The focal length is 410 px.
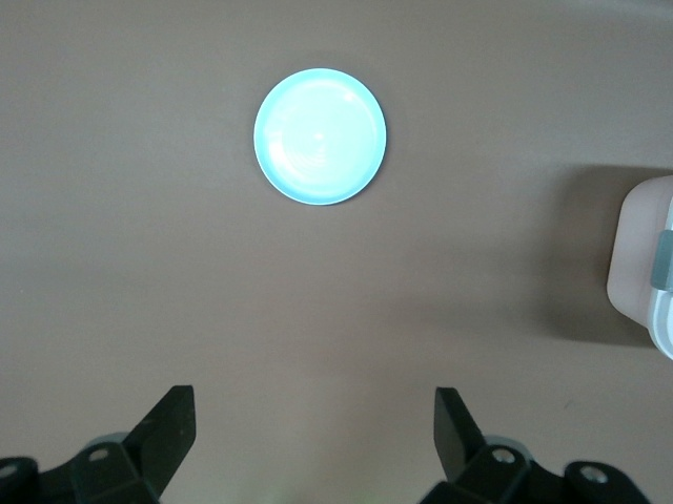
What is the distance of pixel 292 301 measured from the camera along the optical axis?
62.3 centimetres

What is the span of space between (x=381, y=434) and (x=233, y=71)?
59.2 centimetres

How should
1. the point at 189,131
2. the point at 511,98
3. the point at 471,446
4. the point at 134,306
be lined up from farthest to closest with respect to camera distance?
the point at 134,306
the point at 189,131
the point at 511,98
the point at 471,446

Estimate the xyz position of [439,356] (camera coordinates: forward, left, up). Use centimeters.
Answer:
(62.2, -15.1, -15.3)

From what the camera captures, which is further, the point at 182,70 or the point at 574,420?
the point at 574,420

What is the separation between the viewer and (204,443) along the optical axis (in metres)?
0.67

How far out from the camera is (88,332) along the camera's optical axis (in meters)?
0.65

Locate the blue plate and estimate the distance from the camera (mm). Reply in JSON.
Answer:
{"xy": [320, 137], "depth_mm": 576}

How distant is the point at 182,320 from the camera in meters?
0.64

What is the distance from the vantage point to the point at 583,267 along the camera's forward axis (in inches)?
23.08

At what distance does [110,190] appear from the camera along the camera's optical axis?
2.015 ft

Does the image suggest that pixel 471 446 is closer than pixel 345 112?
Yes

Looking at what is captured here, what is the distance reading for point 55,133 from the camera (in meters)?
0.61

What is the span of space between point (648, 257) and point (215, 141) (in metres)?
0.58

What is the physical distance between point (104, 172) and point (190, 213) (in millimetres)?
145

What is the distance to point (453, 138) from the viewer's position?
0.57 m

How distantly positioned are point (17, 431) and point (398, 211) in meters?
0.74

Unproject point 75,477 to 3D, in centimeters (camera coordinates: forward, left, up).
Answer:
(9.7, 6.3, -5.3)
